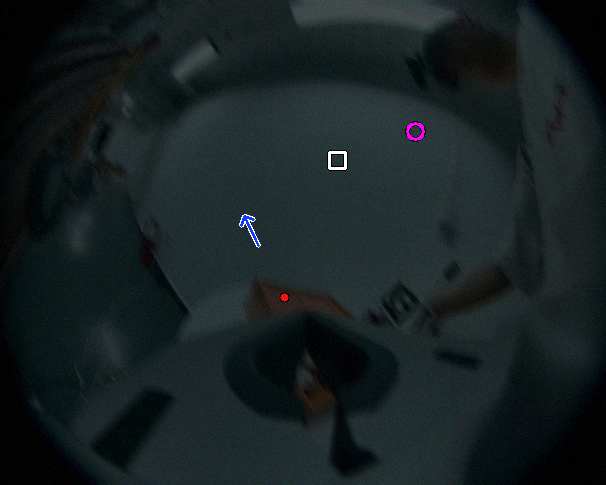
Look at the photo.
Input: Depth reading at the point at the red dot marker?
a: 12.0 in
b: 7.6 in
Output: a
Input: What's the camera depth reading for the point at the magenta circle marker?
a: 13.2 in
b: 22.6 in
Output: b
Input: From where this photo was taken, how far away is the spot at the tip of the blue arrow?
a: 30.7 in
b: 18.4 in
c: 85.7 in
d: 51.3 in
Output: a
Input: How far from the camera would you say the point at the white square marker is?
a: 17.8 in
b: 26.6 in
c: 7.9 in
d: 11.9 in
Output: b
